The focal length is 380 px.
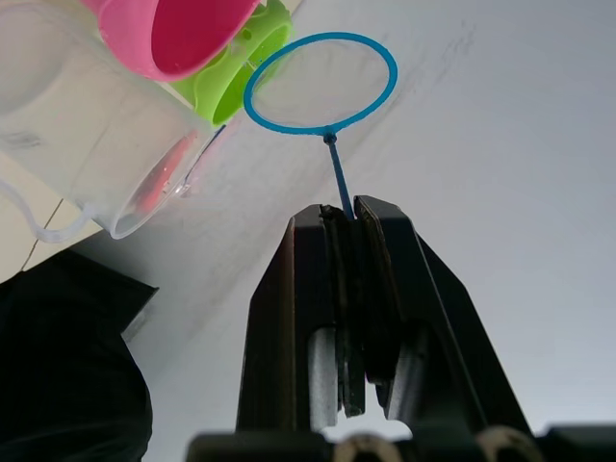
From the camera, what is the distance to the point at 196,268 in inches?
34.93

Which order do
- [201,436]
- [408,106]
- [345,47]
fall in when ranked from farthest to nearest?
[408,106], [345,47], [201,436]

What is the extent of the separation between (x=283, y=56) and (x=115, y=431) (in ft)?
2.689

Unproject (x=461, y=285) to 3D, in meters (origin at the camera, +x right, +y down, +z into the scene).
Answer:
(0.027, 0.010, 0.067)

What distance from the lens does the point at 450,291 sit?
0.066 meters

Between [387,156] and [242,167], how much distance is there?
1.017ft

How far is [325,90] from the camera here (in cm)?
18.7

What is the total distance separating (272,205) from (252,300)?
2.452ft

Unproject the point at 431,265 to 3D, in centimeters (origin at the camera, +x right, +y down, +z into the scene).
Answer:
(2.3, 0.7, 7.0)

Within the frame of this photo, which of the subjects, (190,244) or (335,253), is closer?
(335,253)

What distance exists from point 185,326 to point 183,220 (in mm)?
258

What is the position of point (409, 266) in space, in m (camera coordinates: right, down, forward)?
(0.018, 0.007, 0.065)

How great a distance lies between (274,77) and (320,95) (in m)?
0.033

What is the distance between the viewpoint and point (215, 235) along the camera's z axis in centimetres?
86.0

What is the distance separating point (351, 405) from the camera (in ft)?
0.239

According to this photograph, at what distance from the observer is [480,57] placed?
0.603 meters

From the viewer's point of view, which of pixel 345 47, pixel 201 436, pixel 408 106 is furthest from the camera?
pixel 408 106

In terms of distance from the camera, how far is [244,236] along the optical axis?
843mm

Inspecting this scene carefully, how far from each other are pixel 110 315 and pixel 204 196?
0.342m

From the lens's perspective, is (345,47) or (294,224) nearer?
(294,224)

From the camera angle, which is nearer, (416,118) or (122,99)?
(122,99)

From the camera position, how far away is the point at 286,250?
7.1 cm

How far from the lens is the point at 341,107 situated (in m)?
0.183
